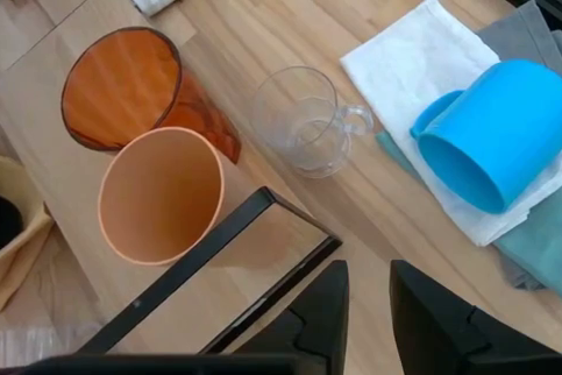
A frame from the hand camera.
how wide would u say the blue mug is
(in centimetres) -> around 11.0 cm
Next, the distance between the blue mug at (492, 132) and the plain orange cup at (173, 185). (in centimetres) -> around 21.2 cm
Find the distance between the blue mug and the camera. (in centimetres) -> around 24.8 cm
